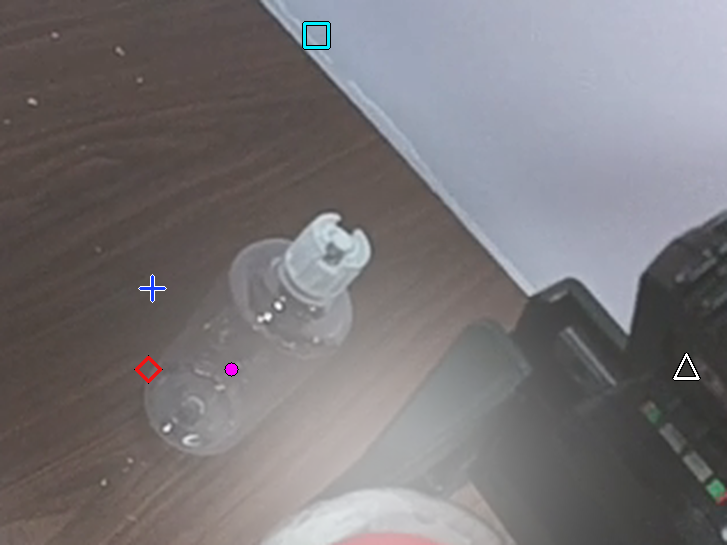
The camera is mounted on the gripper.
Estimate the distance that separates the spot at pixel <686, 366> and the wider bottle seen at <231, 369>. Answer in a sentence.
The real-world distance between the spot at pixel <686, 366> and the wider bottle seen at <231, 369> is approximately 294 mm.

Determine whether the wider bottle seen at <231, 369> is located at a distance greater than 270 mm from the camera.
yes

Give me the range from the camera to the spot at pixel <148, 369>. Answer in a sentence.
Seen from the camera, the spot at pixel <148, 369> lies at a depth of 470 mm.

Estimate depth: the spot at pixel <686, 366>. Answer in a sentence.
The camera is separated from the spot at pixel <686, 366> by 122 mm.

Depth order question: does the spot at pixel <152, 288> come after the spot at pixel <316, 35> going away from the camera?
no

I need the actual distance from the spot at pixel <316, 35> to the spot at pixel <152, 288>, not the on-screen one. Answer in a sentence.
The real-world distance between the spot at pixel <316, 35> and the spot at pixel <152, 288> is approximately 447 mm.

